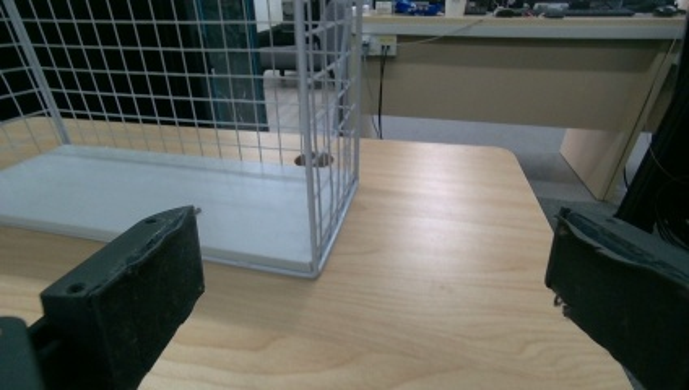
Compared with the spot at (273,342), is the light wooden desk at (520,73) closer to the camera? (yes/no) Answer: No
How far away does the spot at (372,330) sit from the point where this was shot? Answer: 0.221 metres
